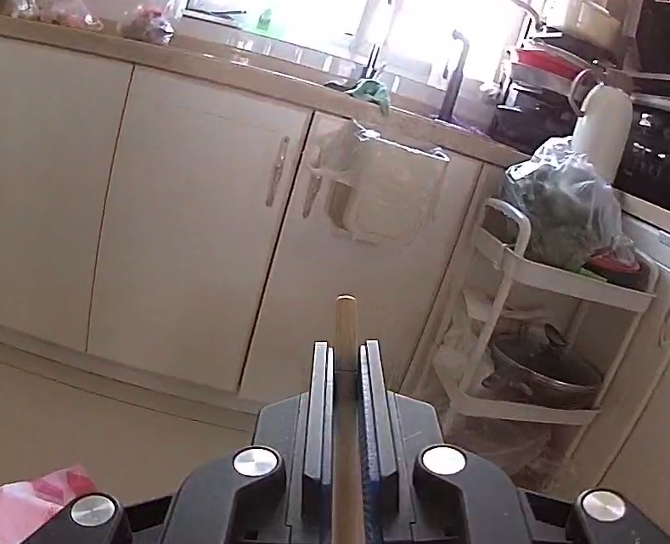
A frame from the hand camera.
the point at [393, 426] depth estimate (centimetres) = 9.7
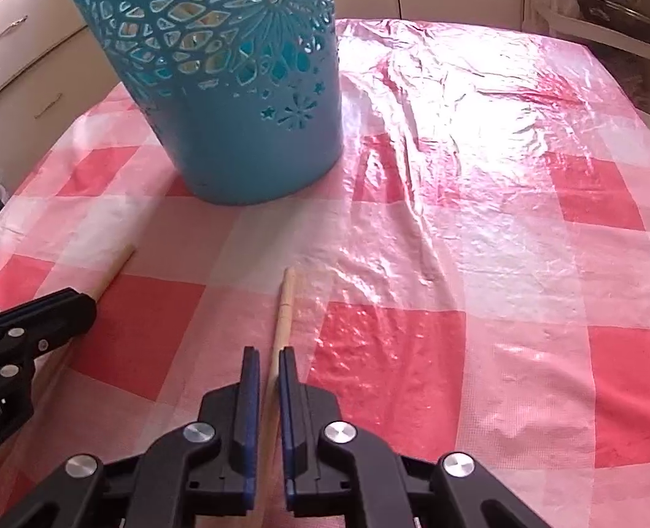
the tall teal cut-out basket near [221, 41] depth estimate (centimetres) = 11.6
